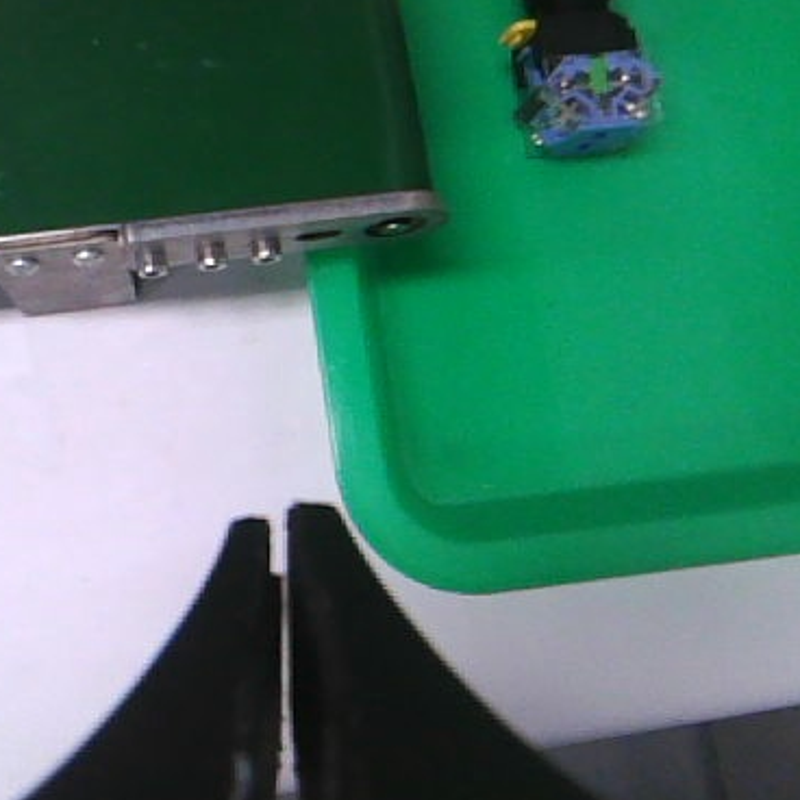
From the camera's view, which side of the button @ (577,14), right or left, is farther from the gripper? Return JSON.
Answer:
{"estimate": "right"}
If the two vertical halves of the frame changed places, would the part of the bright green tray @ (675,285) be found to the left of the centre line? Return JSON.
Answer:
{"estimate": "yes"}
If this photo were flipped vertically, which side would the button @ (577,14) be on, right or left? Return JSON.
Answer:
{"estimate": "right"}
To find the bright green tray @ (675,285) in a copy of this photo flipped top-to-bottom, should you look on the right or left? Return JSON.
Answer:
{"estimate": "right"}
